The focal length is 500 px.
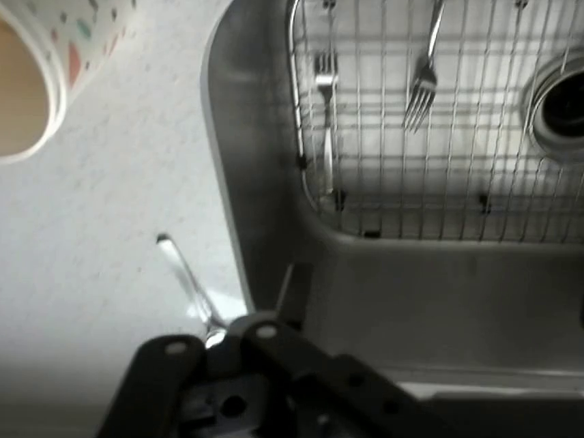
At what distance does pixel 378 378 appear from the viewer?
0.296 ft

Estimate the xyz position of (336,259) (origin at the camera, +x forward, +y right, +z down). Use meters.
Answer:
(0.647, 0.058, 0.053)

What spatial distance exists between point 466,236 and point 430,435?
608mm

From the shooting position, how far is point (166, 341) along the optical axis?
11.1 centimetres

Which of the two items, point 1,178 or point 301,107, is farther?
point 301,107

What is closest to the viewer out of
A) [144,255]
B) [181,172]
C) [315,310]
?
[181,172]

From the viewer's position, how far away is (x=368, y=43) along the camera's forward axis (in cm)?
53.1

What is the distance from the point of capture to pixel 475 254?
0.630m

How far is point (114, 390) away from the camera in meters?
0.584

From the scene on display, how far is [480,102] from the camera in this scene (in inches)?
21.17

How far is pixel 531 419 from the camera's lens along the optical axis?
0.278 feet

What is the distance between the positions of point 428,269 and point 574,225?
0.197m

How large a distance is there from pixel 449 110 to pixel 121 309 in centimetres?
40.0

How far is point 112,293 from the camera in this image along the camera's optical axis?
1.575 ft

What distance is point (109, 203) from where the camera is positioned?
41.4cm

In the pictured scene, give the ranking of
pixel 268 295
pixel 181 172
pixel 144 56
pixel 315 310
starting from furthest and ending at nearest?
1. pixel 315 310
2. pixel 268 295
3. pixel 181 172
4. pixel 144 56

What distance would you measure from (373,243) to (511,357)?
22.9 centimetres

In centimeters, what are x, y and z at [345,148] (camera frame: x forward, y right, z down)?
(60.1, 6.5, -8.5)

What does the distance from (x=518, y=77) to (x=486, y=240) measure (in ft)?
0.722

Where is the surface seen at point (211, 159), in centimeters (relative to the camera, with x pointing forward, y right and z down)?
(37.5, -5.7, -4.3)

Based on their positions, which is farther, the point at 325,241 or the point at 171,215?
the point at 325,241

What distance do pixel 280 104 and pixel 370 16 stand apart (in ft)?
0.435

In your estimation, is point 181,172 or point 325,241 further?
point 325,241
